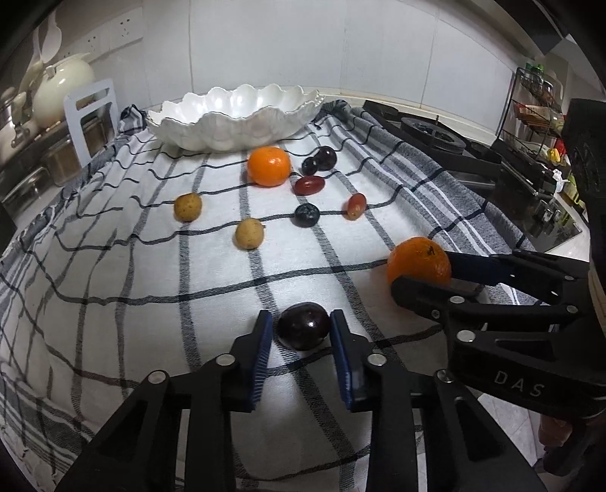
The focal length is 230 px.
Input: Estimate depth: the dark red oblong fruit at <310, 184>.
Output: approx. 9 in
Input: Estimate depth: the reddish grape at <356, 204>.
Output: approx. 8 in
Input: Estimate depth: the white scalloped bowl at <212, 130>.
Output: approx. 9 in
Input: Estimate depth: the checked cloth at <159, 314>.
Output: approx. 5 in
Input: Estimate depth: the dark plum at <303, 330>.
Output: approx. 4 in
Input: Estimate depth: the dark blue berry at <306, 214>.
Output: approx. 7 in
